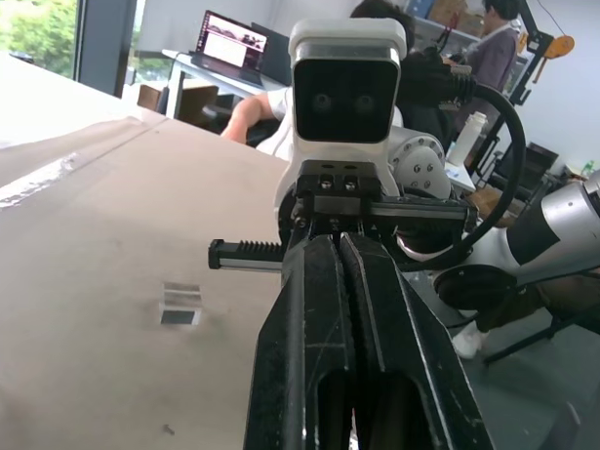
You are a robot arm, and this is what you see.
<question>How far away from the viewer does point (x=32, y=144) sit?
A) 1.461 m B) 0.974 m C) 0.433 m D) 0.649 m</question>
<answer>C) 0.433 m</answer>
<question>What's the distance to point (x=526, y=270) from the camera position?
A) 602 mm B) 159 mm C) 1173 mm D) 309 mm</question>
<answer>D) 309 mm</answer>
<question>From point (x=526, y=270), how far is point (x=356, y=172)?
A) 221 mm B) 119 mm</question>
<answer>A) 221 mm</answer>
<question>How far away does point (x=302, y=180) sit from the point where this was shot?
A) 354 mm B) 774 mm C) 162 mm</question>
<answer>C) 162 mm</answer>
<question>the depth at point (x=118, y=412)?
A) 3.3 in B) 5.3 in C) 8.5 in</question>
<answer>C) 8.5 in</answer>
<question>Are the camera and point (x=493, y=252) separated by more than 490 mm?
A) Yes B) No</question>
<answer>B) No</answer>
